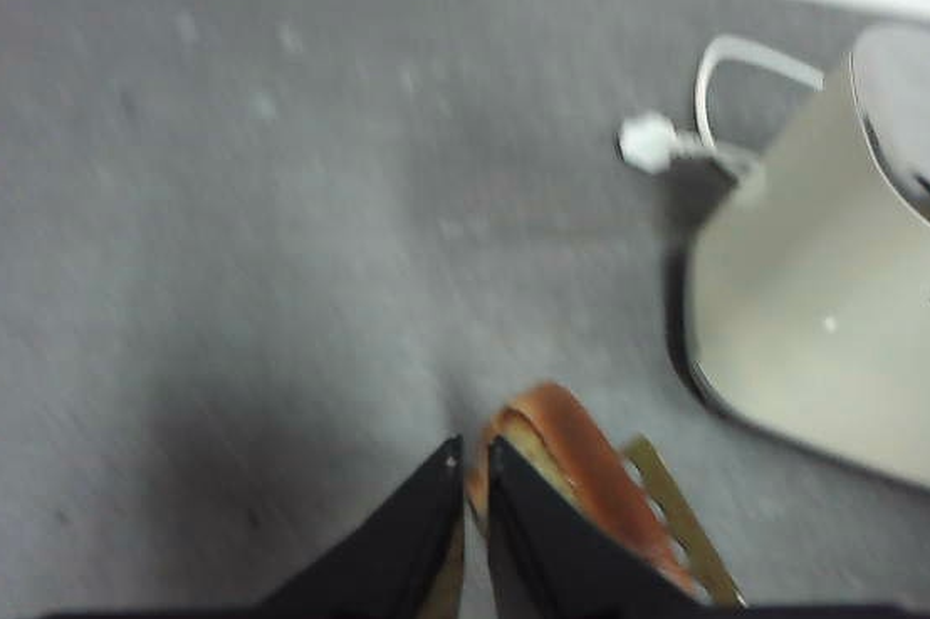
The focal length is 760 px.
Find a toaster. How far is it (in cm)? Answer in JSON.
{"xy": [841, 277], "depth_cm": 32.8}
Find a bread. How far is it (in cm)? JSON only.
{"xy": [543, 423], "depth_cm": 23.7}
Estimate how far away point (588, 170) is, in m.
0.521
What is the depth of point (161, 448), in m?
0.331
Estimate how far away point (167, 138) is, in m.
0.429
